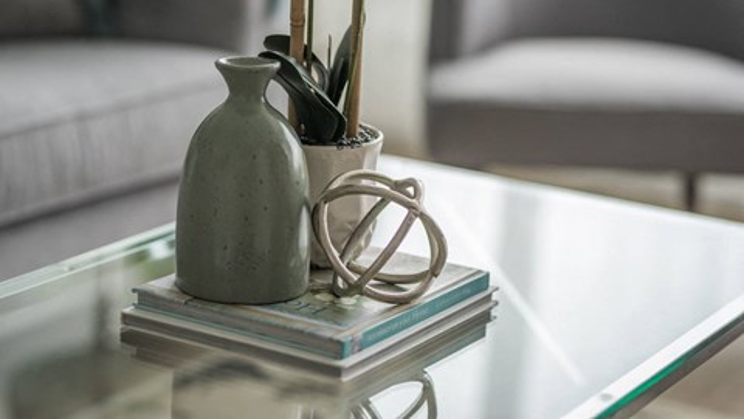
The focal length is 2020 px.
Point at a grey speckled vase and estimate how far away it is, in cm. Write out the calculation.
Position in the image: (244, 197)
Edges: (241, 303), (247, 58)
Span in pixels = sqrt((247 - 241)^2 + (303 - 58)^2) = 245 px
Real span ≈ 22.5 cm
Depth = focal length * real span / span in pixels = 2020 * 22.5 / 245 = 185.5 cm
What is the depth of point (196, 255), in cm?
186.9
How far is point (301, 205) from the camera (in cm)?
188.2
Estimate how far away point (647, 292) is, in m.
2.111
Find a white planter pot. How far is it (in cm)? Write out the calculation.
Position in the image: (346, 205)
Edges: (327, 267), (371, 128)
Span in pixels = sqrt((371 - 327)^2 + (267 - 128)^2) = 146 px
Real span ≈ 14.4 cm
Depth = focal length * real span / span in pixels = 2020 * 14.4 / 146 = 199.2 cm
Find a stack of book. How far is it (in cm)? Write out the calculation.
Position in the image: (318, 320)
Edges: (123, 326), (489, 314)
Span in pixels = sqrt((489 - 123)^2 + (326 - 314)^2) = 366 px
Real span ≈ 33.7 cm
Depth = focal length * real span / span in pixels = 2020 * 33.7 / 366 = 186.0 cm
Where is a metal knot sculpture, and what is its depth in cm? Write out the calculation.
Position in the image: (371, 273)
Edges: (351, 173), (405, 301)
Span in pixels = sqrt((405 - 351)^2 + (301 - 173)^2) = 139 px
Real span ≈ 13.2 cm
Depth = focal length * real span / span in pixels = 2020 * 13.2 / 139 = 191.8 cm
